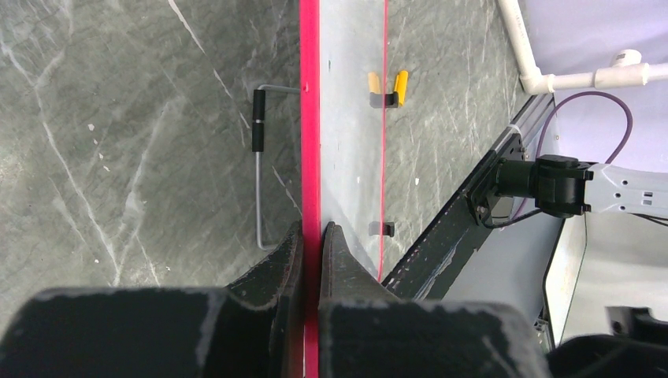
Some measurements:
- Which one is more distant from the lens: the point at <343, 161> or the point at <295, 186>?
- the point at <295, 186>
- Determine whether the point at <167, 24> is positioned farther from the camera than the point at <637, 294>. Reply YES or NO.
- NO
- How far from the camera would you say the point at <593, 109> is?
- 70.4 centimetres
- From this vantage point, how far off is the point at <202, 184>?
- 28.4 centimetres
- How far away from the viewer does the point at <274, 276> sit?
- 8.7 centimetres
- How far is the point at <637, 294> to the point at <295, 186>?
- 124.9 centimetres
